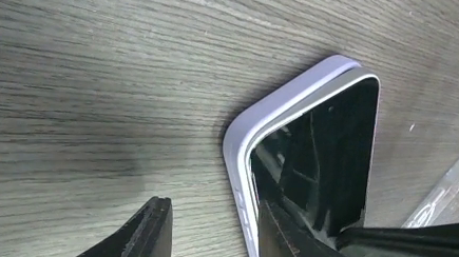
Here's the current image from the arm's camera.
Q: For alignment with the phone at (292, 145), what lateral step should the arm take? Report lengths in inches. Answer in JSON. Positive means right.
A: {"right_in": 1.3}
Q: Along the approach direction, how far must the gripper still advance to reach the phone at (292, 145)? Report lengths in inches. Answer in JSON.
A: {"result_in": 1.2}
